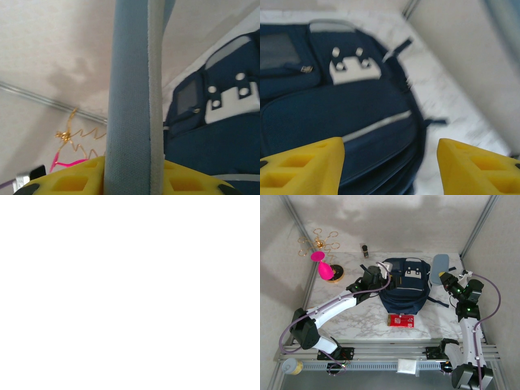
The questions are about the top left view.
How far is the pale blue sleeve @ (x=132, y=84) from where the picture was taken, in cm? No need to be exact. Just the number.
7
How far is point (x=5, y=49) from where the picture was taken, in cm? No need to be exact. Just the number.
67
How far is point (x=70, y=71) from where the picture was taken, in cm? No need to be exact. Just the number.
74
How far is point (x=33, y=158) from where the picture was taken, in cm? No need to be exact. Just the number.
82
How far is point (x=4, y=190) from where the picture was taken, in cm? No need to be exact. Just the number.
71
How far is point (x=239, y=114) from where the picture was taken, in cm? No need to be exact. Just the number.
31
